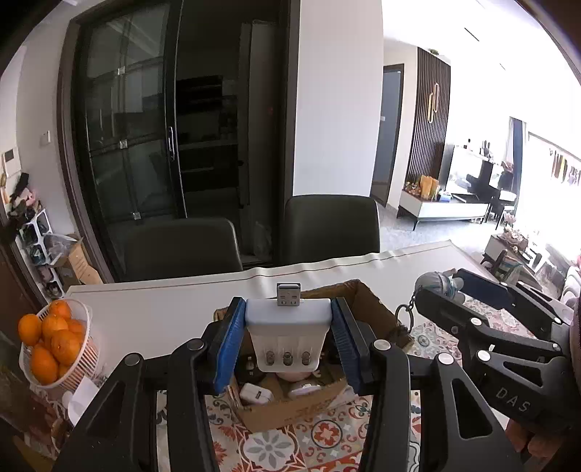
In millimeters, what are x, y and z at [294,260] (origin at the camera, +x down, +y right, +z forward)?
(48, 24, 812)

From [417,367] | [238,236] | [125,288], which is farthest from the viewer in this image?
[238,236]

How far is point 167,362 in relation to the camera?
0.065 metres

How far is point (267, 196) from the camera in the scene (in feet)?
5.308

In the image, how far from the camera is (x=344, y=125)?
1.239 meters

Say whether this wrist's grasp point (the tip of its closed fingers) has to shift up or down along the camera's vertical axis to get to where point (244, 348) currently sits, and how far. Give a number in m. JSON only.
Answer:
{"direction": "down", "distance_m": 0.138}

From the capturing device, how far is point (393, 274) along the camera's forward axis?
601 millimetres

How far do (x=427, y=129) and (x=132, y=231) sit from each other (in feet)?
10.130

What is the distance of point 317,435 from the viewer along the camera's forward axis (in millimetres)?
255

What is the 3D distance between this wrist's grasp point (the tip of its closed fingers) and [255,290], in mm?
422

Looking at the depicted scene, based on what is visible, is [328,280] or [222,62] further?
[222,62]

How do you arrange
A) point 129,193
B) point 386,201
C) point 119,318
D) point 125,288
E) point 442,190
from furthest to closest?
point 386,201
point 442,190
point 129,193
point 125,288
point 119,318

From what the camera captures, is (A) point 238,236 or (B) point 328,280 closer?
(B) point 328,280

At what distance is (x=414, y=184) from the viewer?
2.410 metres

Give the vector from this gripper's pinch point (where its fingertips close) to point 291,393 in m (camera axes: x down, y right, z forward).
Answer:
(0.194, 0.006, 0.164)

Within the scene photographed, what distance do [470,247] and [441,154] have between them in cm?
132.0

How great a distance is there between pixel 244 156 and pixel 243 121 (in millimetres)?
250

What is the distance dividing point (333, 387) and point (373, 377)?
18.4 centimetres

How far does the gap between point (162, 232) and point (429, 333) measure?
74.6 cm

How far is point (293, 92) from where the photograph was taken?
105.1 cm

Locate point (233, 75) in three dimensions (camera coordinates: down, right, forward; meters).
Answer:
(-1.127, -0.361, 1.120)

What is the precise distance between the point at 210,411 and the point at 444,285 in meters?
0.376

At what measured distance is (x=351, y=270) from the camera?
61.5cm

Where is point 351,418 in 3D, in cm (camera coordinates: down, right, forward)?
(28.3, 10.4, 27.7)

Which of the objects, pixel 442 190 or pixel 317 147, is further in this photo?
pixel 442 190

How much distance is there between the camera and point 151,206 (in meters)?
1.295

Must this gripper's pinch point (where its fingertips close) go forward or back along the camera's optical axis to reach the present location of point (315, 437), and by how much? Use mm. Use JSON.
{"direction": "forward", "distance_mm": 122}
